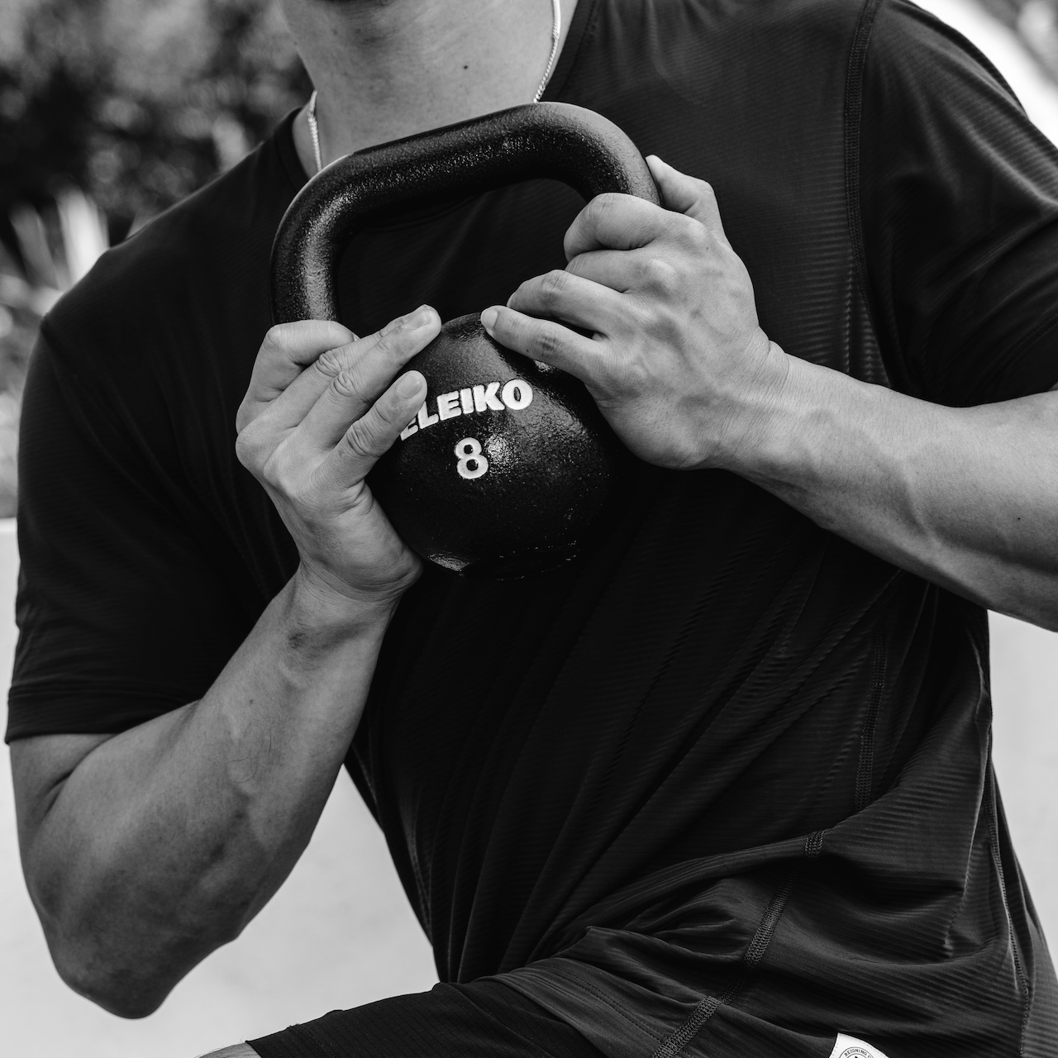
Q: Quick one: depth of the kettlebell handle at (x=439, y=178) in mm?
A: In this image, the depth of the kettlebell handle at (x=439, y=178) is roughly 1020 millimeters.
Q: Find how much deeper the surface at (x=126, y=861) is than the surface at (x=731, y=305) in this image. Give it in mm.
A: Taking the surface at (x=731, y=305) as the reference, the surface at (x=126, y=861) is farther away by 194 millimeters.
Q: Let me know the depth of the surface at (x=808, y=2). Give it in mm.
A: The surface at (x=808, y=2) lies at roughly 1104 millimeters from the camera.
Q: Compute the norm of the vector from the surface at (x=788, y=831) to the kettlebell handle at (x=439, y=178). Give it in mm.
A: From the surface at (x=788, y=831) to the kettlebell handle at (x=439, y=178) it is 372 millimeters.
Q: I need to know: is the surface at (x=788, y=831) over 600 millimeters from the camera? Answer yes or no.
A: Yes.
